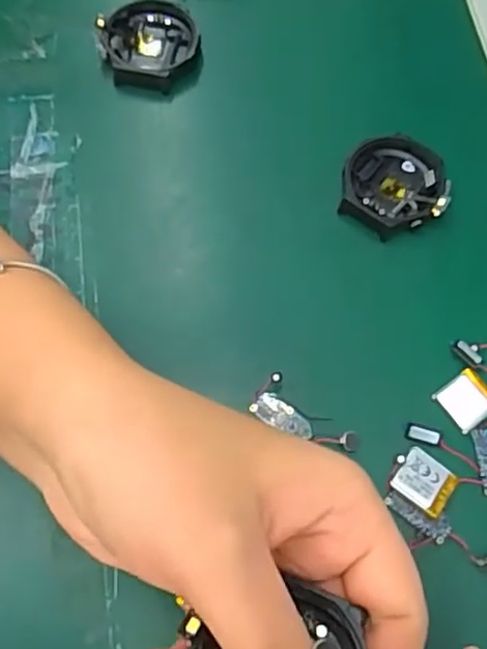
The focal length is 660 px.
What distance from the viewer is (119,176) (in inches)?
12.88

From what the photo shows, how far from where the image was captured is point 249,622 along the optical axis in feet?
0.49

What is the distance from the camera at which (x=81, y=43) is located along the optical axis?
1.194 feet

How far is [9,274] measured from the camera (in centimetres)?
21.8

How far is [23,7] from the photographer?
0.37 m

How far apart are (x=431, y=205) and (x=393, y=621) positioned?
19.9 cm

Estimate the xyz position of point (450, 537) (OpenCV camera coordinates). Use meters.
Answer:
(0.084, 0.087, 0.256)

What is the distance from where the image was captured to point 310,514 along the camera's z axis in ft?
0.57

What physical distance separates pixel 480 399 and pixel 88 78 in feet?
0.82

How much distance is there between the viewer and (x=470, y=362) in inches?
11.24

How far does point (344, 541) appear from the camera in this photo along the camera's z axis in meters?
0.18

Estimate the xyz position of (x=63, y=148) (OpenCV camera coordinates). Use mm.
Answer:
(-86, -83, 333)

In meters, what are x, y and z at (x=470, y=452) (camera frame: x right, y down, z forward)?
(0.097, 0.055, 0.270)

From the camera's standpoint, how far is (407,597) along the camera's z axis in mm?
175
